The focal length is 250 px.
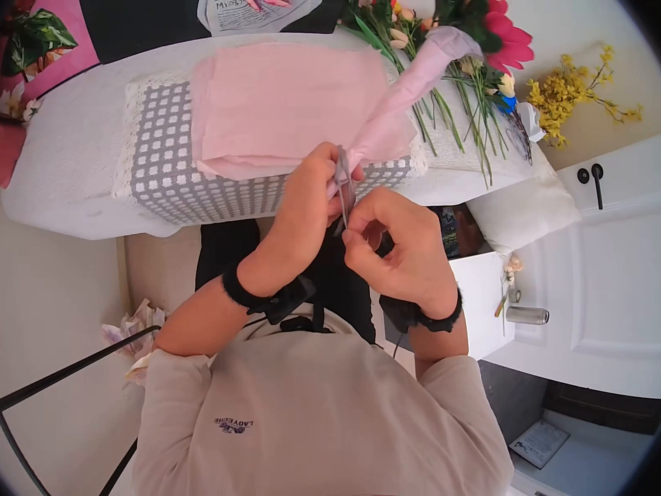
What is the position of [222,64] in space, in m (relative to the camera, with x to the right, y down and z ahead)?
(-0.147, -0.256, 0.260)

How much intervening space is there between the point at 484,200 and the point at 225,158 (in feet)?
2.877

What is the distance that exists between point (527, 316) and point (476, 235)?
43.6cm

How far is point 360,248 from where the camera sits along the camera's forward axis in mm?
213

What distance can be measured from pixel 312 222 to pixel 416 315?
0.177m

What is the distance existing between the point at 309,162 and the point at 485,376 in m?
2.473

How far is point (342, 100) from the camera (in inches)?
12.56

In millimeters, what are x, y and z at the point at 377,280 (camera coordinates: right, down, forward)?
(40, 28, 213)

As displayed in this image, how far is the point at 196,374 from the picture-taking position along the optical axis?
253 mm

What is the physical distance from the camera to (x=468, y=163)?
0.404 metres

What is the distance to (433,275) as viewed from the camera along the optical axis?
216 mm

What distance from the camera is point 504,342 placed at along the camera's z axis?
86.7 centimetres

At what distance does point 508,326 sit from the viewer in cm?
87.1

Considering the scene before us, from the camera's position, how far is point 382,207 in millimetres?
202

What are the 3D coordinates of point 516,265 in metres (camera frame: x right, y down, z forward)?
(0.797, 0.076, 0.868)

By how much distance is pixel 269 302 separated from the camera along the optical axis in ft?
0.838
